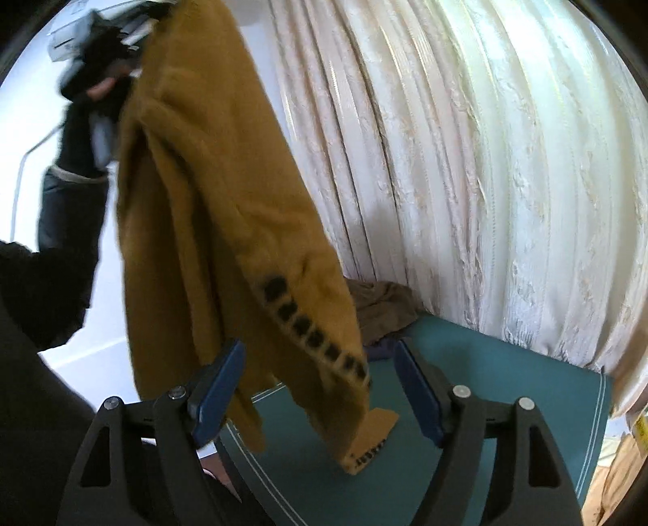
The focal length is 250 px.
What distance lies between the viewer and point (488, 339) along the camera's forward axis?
1.717 feet

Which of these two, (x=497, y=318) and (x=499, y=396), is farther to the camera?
(x=497, y=318)

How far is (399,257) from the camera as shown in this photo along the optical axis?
71.4cm

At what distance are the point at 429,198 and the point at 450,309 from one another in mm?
312

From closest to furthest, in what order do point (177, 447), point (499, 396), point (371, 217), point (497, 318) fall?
point (177, 447), point (499, 396), point (497, 318), point (371, 217)

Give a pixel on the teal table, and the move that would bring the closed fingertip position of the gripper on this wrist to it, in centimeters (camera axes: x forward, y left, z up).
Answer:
[516,374], offset (26.2, -44.1, -19.5)

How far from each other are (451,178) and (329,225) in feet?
1.627

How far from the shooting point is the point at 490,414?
61mm

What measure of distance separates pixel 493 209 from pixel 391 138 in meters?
0.313

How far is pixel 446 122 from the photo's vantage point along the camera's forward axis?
0.428 m

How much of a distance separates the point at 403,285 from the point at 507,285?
12.86 inches

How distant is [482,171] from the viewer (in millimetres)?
414

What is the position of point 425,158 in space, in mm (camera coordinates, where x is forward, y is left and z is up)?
(512, -254, 273)

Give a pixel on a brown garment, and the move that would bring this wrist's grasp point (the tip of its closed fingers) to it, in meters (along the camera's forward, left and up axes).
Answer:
[381, 308], offset (0.556, -0.173, -0.067)

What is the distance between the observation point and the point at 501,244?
0.443 metres

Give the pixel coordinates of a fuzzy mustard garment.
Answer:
(211, 211)

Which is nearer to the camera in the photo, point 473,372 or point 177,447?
point 177,447

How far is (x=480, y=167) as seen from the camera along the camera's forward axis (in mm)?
414

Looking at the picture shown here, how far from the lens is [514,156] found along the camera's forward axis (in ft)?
1.132

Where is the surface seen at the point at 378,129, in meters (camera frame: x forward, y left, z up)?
(0.588, -0.159, 0.391)
